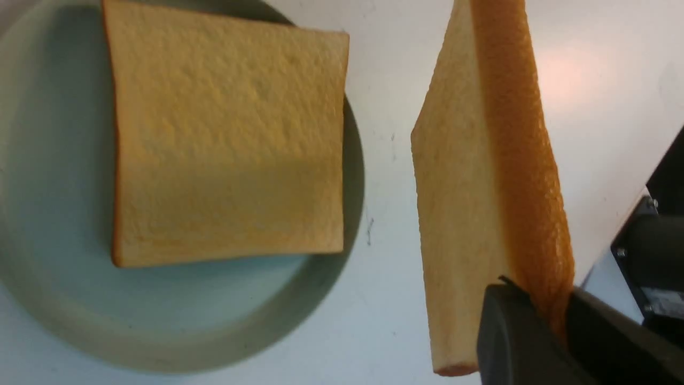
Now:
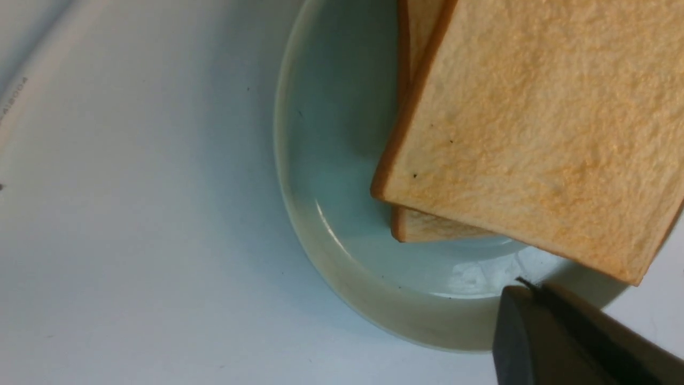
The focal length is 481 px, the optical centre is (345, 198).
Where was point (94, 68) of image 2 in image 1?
out of view
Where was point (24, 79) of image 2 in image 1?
out of view
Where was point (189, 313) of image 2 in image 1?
out of view
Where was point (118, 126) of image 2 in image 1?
out of view
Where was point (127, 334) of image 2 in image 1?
out of view
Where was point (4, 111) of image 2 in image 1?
out of view
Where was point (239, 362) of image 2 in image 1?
out of view
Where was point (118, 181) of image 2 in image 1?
out of view
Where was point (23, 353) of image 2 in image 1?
out of view
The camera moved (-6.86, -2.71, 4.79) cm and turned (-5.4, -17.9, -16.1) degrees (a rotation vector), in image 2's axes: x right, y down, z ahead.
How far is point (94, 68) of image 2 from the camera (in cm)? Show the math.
In image 1: out of view, so can't triangulate
Depth by eye ≈ 16.7 cm
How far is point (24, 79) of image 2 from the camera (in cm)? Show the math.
In image 1: out of view, so can't triangulate
Depth by eye ≈ 16.3 cm
